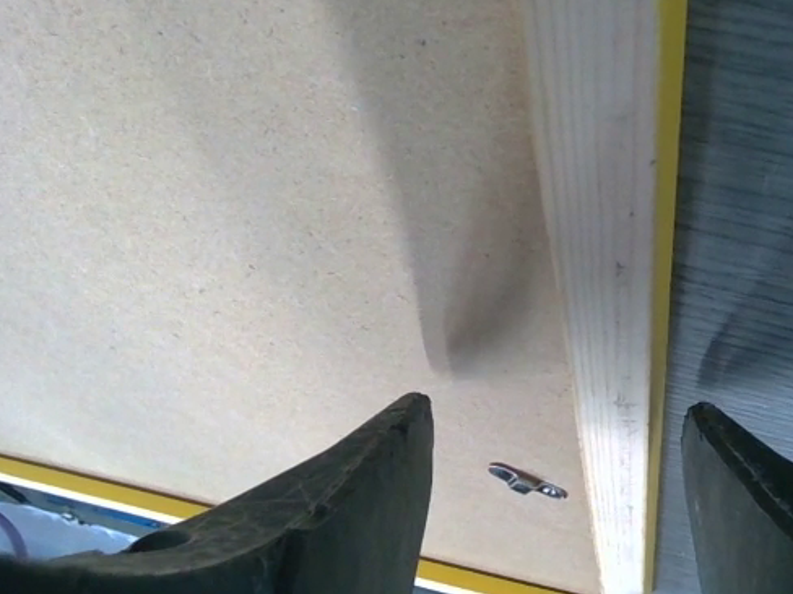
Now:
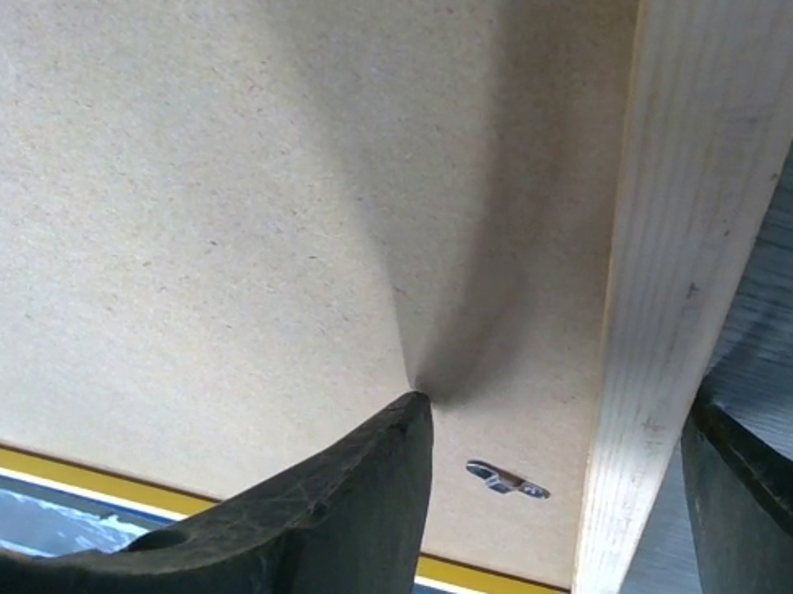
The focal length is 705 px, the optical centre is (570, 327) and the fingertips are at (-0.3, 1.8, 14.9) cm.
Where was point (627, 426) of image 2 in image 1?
[603, 405]
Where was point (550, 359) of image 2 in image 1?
[538, 353]
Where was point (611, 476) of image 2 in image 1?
[603, 460]
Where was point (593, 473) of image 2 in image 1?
[588, 457]
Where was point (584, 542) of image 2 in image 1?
[599, 537]
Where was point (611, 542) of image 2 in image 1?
[622, 534]
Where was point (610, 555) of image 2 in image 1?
[625, 549]
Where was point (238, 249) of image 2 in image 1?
[271, 270]
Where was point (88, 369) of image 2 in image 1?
[163, 395]
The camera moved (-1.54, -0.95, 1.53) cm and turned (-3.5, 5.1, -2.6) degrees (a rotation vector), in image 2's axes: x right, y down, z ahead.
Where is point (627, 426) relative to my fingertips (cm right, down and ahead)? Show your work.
Match in image 1: (603, 405)
Lens distortion: small
Corrected for the turn = (603, 405) rotated by (3.5, -5.1, 2.6) degrees = (538, 362)
Parallax in x = 538 - 627 = -89 px
Pixels from centre = 538 - 570 = -32 px
Depth = (focal length · move right - pixels from centre · move ahead) / parallax = (705 · (-1.54) - (-32) · 1.53) / (-89) = (-1085.7 - (-48.96)) / (-89) = -1036.74 / (-89) = 11.6 cm
Right of the camera = (x - centre x) · depth / focal length = (627 - 570) · 11.6 / 705 = 0.9 cm
Down from the camera = (y - centre y) · depth / focal length = (426 - 327) · 11.6 / 705 = 1.6 cm
Offset = (right, down, depth) - fingertips = (0.9, 1.6, 11.6) - (-0.3, 1.8, 14.9) = (1.2, -0.2, -3.3) cm
Between the fingers? no
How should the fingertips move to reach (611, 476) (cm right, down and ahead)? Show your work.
Match in image 1: (603, 460)
Lens distortion: small
Corrected for the turn = (603, 460) rotated by (3.5, -5.1, 2.6) degrees = (535, 416)
Parallax in x = 535 - 611 = -76 px
Pixels from centre = 535 - 570 = -35 px
Depth = (focal length · move right - pixels from centre · move ahead) / parallax = (705 · (-1.54) - (-35) · 1.53) / (-76) = (-1085.7 - (-53.55)) / (-76) = -1032.15 / (-76) = 13.6 cm
Right of the camera = (x - centre x) · depth / focal length = (611 - 570) · 13.6 / 705 = 0.8 cm
Down from the camera = (y - centre y) · depth / focal length = (476 - 327) · 13.6 / 705 = 2.9 cm
Offset = (right, down, depth) - fingertips = (0.8, 2.9, 13.6) - (-0.3, 1.8, 14.9) = (1.1, 1.1, -1.3) cm
Between the fingers? yes
